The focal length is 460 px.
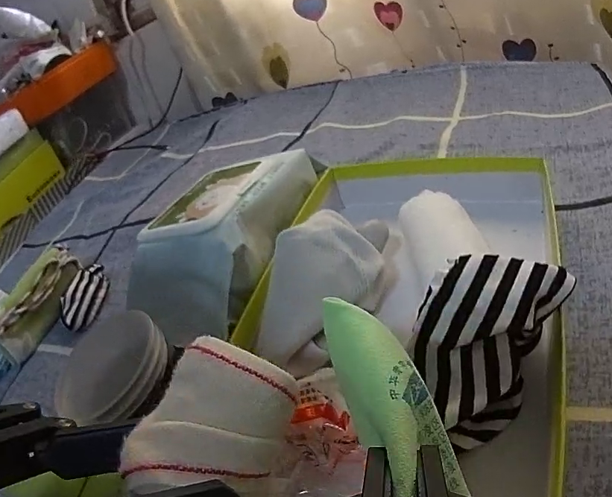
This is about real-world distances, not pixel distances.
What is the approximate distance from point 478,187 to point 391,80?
0.318 metres

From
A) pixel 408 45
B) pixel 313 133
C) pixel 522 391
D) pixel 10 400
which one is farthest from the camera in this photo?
pixel 408 45

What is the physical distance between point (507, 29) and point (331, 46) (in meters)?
0.241

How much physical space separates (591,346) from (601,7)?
536mm

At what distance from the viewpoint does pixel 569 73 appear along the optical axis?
0.437 metres

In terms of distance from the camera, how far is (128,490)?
123 mm

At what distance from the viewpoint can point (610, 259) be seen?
0.216 metres

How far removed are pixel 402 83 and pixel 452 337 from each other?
44.5 centimetres

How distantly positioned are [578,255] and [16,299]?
0.443 metres

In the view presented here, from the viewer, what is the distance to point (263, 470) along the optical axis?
137 mm

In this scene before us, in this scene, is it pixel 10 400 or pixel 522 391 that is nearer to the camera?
pixel 522 391

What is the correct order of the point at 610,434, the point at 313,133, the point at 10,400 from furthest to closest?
the point at 313,133 → the point at 10,400 → the point at 610,434

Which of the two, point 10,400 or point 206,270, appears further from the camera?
point 10,400

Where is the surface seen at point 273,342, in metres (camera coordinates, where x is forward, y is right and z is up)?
(0.221, -0.016, -0.045)

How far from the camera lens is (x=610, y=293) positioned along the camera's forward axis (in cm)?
20.0

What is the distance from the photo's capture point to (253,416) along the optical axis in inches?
5.45

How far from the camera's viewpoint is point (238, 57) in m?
0.693

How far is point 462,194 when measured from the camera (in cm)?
29.8

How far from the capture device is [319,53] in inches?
24.42

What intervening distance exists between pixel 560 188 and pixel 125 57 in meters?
0.870

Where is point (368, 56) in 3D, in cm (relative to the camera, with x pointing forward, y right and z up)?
(61.6, 7.7, 27.9)

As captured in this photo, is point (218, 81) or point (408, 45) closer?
point (408, 45)

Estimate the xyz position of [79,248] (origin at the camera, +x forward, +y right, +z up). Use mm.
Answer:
(496, -268, 12)
